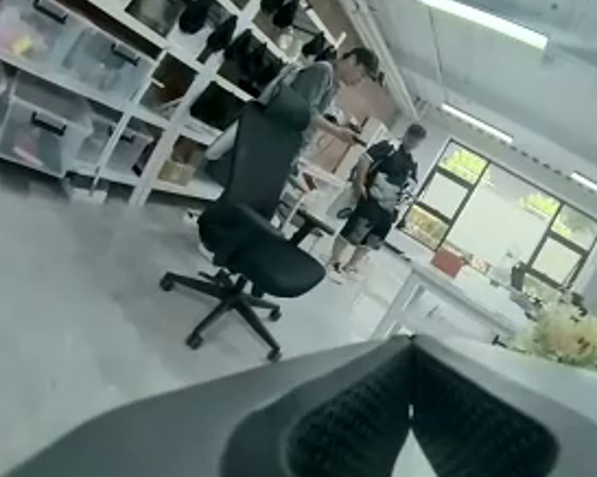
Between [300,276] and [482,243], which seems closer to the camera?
[300,276]

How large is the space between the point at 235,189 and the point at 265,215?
1.058 ft

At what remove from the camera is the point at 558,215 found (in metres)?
3.699

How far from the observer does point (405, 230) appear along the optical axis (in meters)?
4.944

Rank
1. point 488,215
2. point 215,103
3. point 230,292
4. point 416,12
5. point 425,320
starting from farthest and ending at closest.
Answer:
1. point 488,215
2. point 416,12
3. point 215,103
4. point 230,292
5. point 425,320

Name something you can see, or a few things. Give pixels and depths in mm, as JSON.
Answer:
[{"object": "office chair", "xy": [239, 237], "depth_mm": 1322}]

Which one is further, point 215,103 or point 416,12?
point 416,12

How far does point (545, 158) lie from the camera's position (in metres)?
3.664

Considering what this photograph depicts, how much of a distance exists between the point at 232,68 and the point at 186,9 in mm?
610

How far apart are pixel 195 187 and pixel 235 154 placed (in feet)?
4.561

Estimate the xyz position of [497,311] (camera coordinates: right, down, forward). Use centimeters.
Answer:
(78.7, 33.4, 119.1)

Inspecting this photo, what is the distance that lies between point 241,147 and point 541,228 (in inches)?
172.84

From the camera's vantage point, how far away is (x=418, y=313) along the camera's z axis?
140.9 cm

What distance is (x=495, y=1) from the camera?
1.945 metres

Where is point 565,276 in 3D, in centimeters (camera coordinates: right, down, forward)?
(365.4, 71.7, 368.3)

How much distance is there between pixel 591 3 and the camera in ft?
4.107

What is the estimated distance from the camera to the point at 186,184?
2.528 meters

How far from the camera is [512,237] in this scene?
405.6 centimetres
